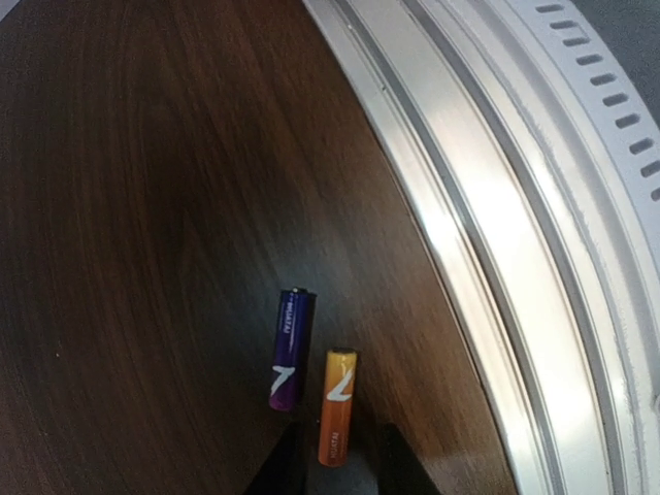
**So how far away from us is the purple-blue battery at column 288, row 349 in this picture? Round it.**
I'd estimate 12 centimetres.

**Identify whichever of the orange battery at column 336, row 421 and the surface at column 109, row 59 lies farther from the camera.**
The surface at column 109, row 59 is more distant.

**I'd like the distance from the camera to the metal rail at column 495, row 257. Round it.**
Close to 12 centimetres.

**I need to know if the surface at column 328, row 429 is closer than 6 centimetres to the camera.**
no

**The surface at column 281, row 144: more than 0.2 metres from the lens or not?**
no

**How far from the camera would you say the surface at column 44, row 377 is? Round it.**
Depth: 14 centimetres.

